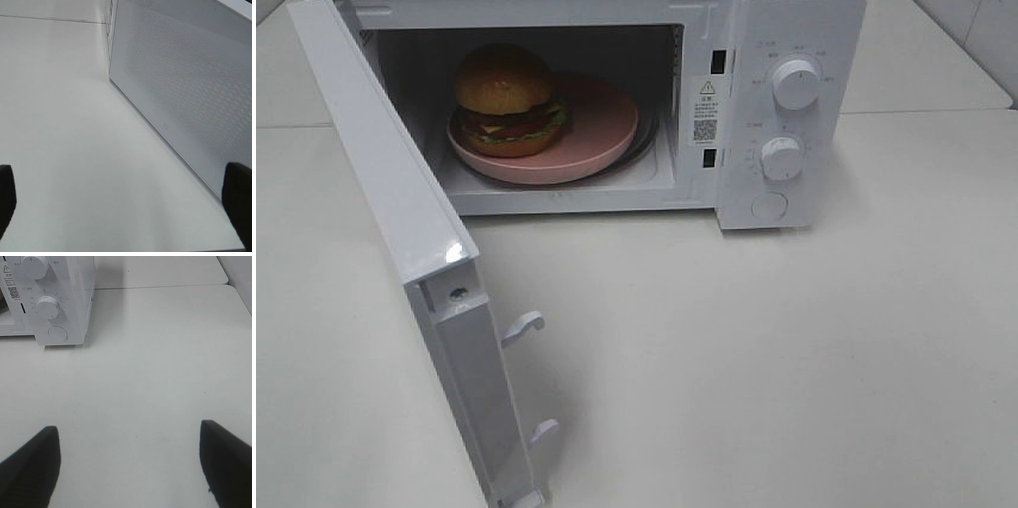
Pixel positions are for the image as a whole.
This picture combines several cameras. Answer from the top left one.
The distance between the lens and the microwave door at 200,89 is 0.344 m.
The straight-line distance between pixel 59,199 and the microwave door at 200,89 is 0.245 m.
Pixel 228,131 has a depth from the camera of 0.330 m.
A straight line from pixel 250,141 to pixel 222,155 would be 0.055 m long.
